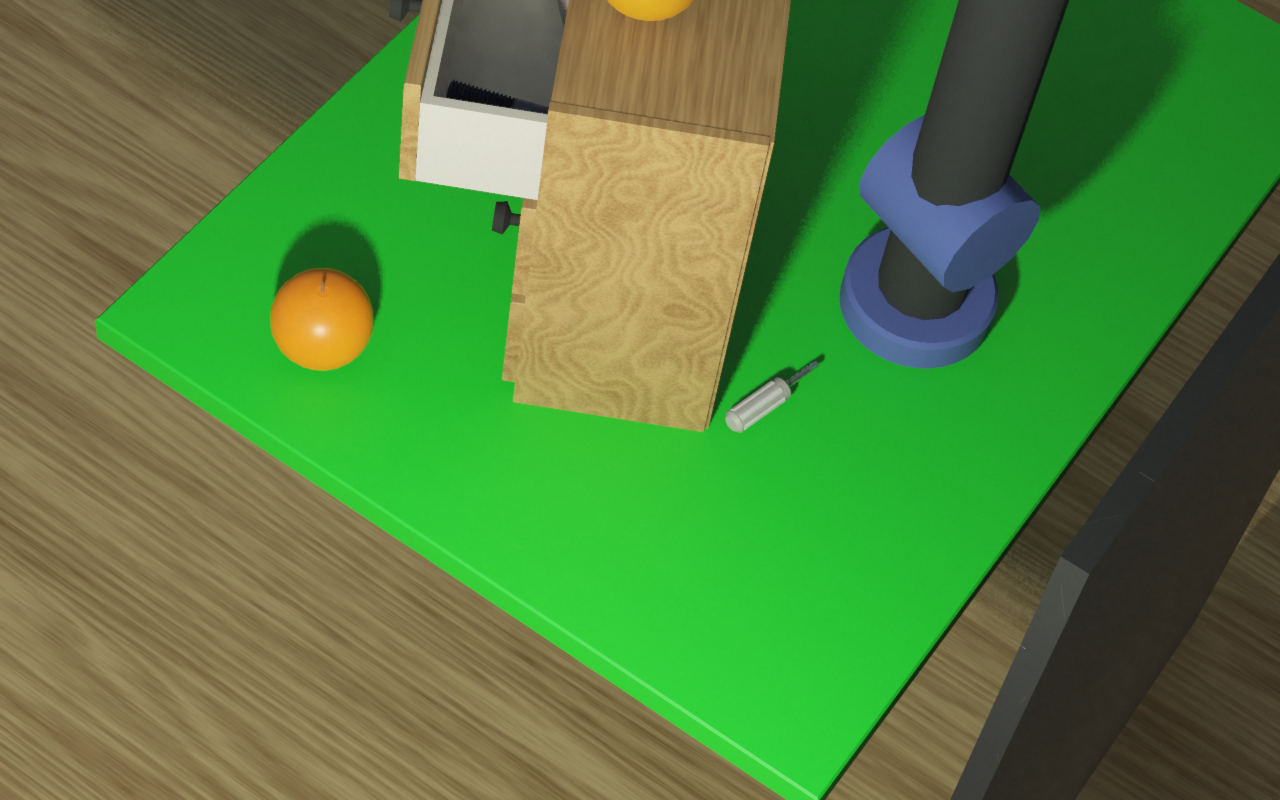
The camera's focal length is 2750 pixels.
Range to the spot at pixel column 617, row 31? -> ~1.97 m
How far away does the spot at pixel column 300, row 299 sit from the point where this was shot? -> ~2.17 m
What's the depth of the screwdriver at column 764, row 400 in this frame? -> ~2.23 m
